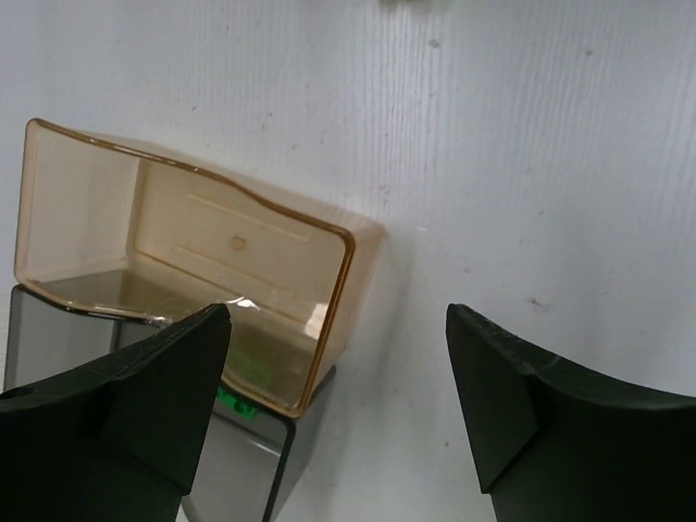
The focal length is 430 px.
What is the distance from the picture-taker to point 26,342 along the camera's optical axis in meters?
0.21

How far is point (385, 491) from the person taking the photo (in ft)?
0.78

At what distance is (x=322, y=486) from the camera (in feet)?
0.82

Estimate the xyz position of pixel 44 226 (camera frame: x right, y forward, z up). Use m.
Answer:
(-0.193, 0.265, 0.025)

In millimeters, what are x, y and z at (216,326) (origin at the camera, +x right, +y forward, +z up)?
(-44, 138, -19)

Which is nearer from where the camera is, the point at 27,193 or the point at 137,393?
the point at 137,393

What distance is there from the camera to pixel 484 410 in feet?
0.35

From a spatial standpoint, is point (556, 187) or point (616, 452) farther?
point (556, 187)

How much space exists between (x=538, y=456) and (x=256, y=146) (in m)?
0.20

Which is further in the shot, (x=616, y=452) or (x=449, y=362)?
(x=449, y=362)

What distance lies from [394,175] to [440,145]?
2.6cm

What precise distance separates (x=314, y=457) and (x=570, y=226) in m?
0.18

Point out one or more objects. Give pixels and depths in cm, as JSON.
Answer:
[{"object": "grey bin", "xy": [257, 462], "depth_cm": 19.7}]

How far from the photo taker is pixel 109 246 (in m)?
0.26

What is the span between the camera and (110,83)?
24.5 cm

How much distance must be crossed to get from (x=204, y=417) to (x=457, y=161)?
0.15 m

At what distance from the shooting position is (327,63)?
20.5cm

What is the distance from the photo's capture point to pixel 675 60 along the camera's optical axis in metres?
0.17
